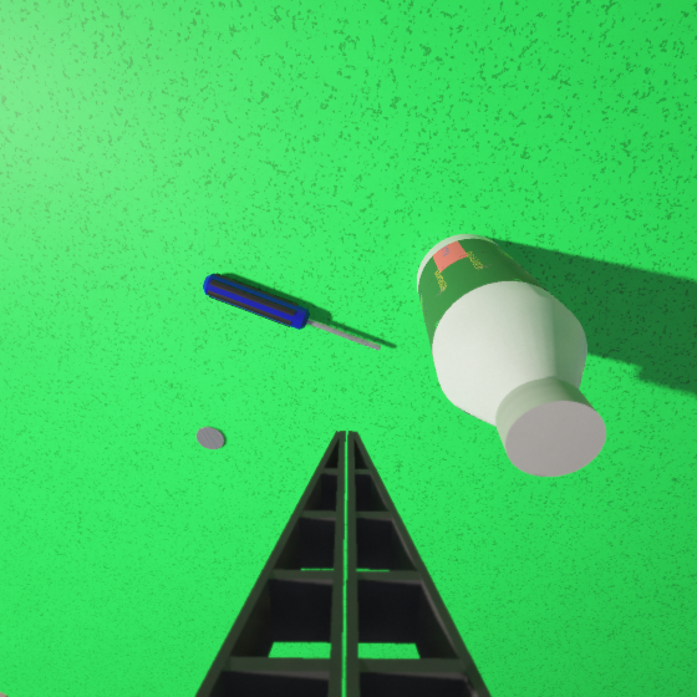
How far away does the spot at (x=481, y=631) sit from the point where this was shot?
Options: 1556 mm | 2888 mm | 839 mm | 452 mm
452 mm
How far away does the coin @ (x=210, y=437) sit from the point where this was shot?
Options: 167 mm | 243 mm | 353 mm | 115 mm
353 mm
How far away does the screwdriver @ (x=269, y=306) sit from the point where this was shot?
Options: 279 mm | 179 mm
279 mm
How far away does the spot at (x=196, y=313) sit from the point where this was shot?
Options: 303 mm | 151 mm | 1221 mm | 609 mm
303 mm
How far away does the bottle @ (x=509, y=355) sit from the point where this was shot?
Options: 35 mm | 72 mm | 147 mm
147 mm
How far away does the spot at (x=24, y=24) sit from the point where this was shot?
Options: 231 mm | 466 mm
231 mm
What depth would a depth sensor at the camera report for the spot at (x=115, y=334)?
Options: 511 mm | 316 mm
316 mm
